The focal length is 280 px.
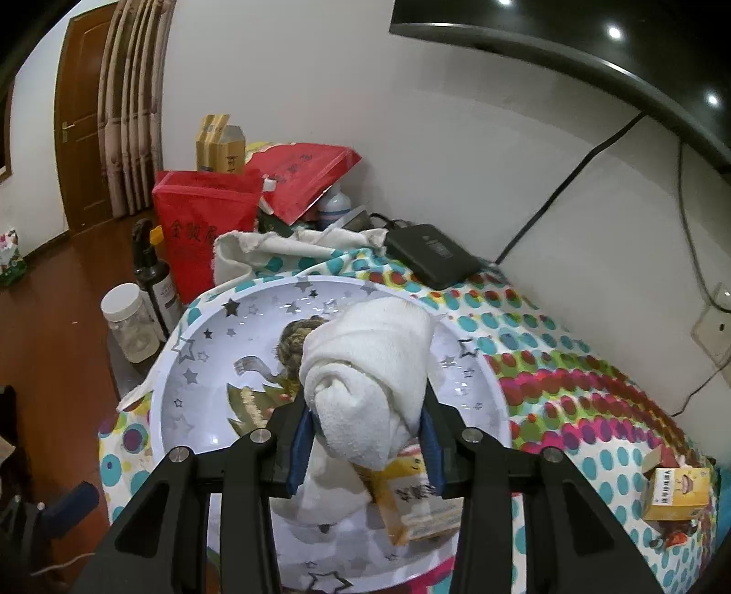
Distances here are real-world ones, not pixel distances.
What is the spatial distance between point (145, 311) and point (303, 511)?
0.369 m

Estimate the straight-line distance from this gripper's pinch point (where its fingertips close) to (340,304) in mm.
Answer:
147

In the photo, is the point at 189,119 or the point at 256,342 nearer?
the point at 256,342

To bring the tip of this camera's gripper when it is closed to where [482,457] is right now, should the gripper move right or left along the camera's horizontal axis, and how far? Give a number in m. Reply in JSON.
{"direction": "right", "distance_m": 0.031}

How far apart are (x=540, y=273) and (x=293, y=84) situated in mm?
612

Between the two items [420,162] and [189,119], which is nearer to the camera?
[420,162]

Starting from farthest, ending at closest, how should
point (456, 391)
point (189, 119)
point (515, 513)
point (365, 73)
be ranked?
point (189, 119) → point (365, 73) → point (456, 391) → point (515, 513)

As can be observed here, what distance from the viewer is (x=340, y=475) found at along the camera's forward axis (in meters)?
0.121

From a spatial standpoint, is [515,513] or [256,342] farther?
[256,342]

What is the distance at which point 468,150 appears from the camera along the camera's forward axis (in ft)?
1.049

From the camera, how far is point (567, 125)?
0.700ft

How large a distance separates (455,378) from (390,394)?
0.155 metres

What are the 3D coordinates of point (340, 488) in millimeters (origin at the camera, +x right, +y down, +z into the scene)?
(-12, 86, 116)

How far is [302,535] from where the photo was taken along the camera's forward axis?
0.396 feet

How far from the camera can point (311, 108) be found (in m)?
0.455

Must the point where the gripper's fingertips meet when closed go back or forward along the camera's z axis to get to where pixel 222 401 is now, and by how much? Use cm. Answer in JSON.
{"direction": "forward", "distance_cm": 4.9}

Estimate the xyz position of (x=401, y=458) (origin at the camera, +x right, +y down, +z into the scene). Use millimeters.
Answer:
(19, 77, 131)

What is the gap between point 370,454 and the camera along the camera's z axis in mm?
84

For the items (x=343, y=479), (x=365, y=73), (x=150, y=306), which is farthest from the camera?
(x=365, y=73)

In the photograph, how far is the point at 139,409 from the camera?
0.501 feet

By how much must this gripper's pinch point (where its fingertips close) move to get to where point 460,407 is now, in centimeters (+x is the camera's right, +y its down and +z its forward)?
(7.5, 4.1, 7.5)

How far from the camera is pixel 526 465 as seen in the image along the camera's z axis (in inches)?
2.48

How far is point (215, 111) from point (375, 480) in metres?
1.160

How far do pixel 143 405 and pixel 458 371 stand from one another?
0.259 metres

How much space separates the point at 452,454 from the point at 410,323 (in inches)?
2.05

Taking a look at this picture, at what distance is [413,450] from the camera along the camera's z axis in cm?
13.6

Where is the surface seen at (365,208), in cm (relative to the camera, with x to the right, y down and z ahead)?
(0.1, -18.1, 47.4)
